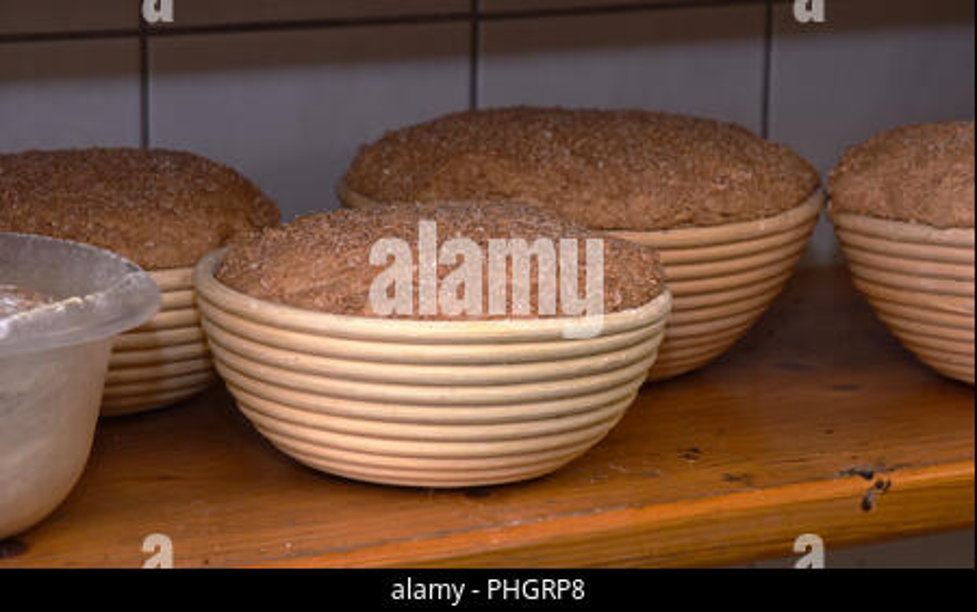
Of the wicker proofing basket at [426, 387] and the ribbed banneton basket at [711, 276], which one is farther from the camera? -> The ribbed banneton basket
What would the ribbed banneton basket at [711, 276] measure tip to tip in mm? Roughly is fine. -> 235mm
